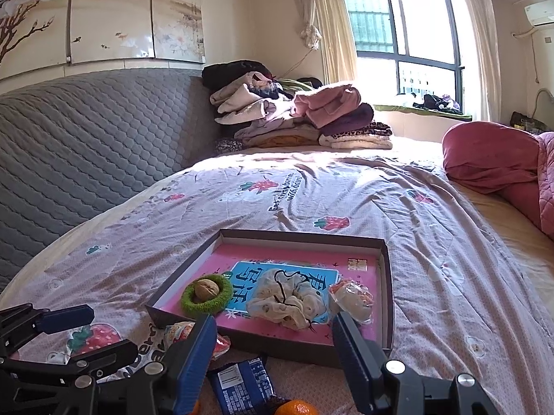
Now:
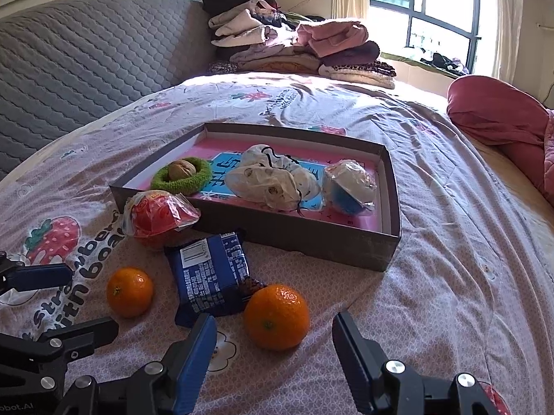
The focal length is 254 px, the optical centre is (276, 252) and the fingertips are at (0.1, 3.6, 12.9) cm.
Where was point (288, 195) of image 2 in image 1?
[299, 324]
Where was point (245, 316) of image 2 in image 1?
out of view
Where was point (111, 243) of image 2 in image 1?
[154, 358]
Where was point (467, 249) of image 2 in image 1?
[458, 334]
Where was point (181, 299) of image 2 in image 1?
[224, 413]
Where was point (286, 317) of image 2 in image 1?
out of view
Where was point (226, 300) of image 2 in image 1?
[257, 412]
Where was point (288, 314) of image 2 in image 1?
out of view
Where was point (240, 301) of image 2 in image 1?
[268, 411]
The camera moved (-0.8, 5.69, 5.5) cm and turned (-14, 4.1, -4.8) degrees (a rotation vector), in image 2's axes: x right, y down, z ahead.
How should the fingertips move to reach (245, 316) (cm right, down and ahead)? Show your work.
Same point in image 1: out of view, so can't triangulate
Estimated depth ≈ 15.1 cm
Right of the camera = (x - centre x) · depth / focal length = (245 - 276) · 15.1 / 254 = -1.8 cm
Down from the camera = (y - centre y) · depth / focal length = (316 - 252) · 15.1 / 254 = 3.8 cm
Offset = (right, down, depth) - fingertips = (-1.8, 3.8, 15.1) - (0.1, 3.6, 12.9) = (-1.9, 0.2, 2.2) cm
Would closing now pinch that exact spot? no
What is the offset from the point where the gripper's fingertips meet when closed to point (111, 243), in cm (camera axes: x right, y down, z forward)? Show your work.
Same point in image 1: (154, 358)
Lens distortion: too large to triangulate
Estimated depth ≈ 21.4 cm
Right of the camera ≈ -16.4 cm
Down from the camera ≈ -0.9 cm
Offset = (right, down, depth) - fingertips = (-16.4, -0.9, 21.4) - (0.1, 3.6, 12.9) = (-16.5, -4.5, 8.5) cm
Would closing now pinch that exact spot? no
